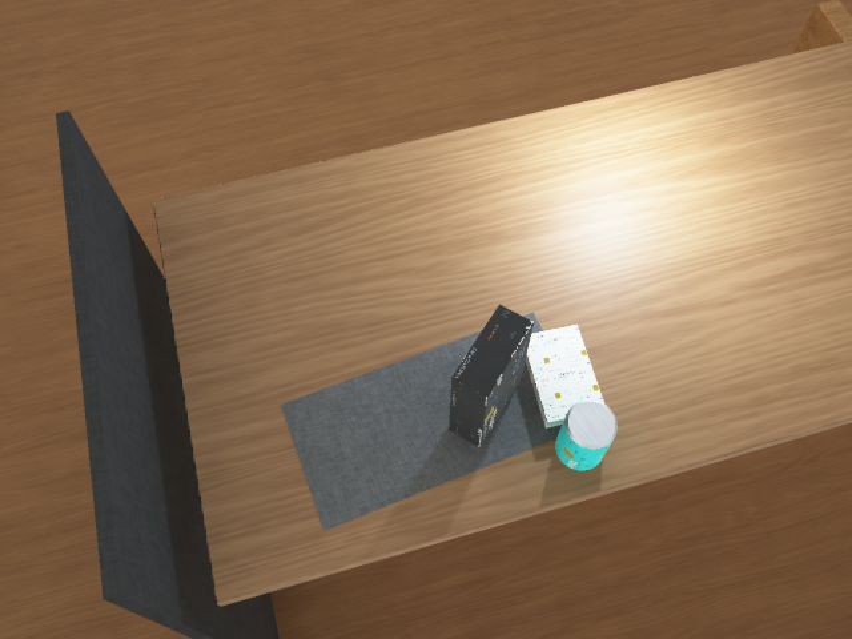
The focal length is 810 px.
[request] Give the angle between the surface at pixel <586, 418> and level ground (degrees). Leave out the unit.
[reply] 0
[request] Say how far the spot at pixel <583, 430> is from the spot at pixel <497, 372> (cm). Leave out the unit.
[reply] 16.7
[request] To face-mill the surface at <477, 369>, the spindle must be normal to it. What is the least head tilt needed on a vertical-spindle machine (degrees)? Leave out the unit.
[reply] 0
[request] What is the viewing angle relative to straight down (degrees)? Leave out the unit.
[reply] 28
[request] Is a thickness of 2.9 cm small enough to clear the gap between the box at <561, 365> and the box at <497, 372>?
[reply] No
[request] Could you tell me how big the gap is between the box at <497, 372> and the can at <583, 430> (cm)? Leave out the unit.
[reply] 9.4
